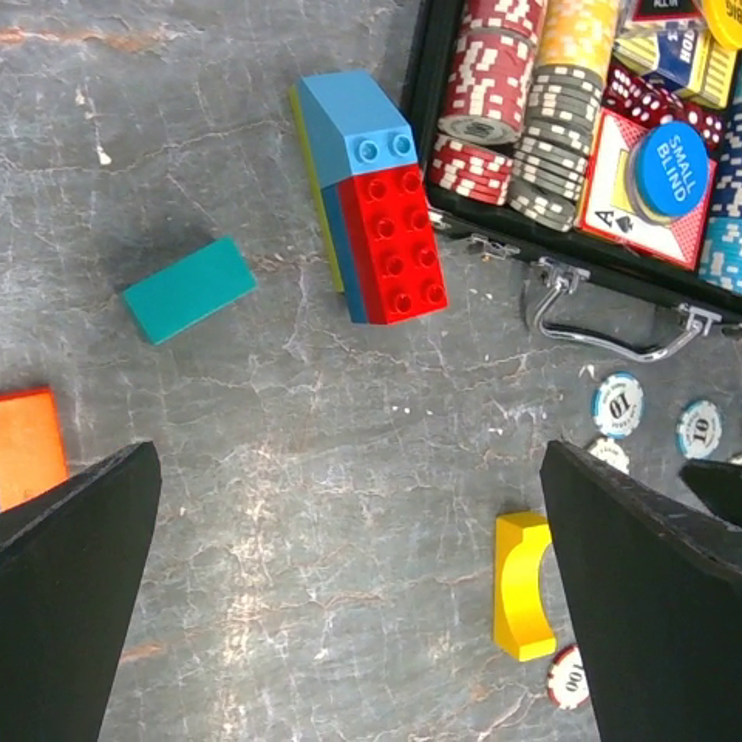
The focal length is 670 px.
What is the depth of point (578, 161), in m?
0.32
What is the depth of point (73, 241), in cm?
27.7
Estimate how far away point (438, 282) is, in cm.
29.4
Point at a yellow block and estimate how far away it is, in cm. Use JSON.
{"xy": [521, 586], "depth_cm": 37.8}
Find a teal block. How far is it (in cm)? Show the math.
Location: (187, 289)
Edges: (135, 319), (246, 261)
Apparent span = √((246 - 135)² + (319 - 261)²) = 125 px
Physical span ≈ 5.1 cm
Distance from the camera = focal length × physical span / apparent span = 670 × 5.1 / 125 = 27.3 cm
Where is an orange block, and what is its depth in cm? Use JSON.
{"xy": [25, 444], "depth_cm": 25.3}
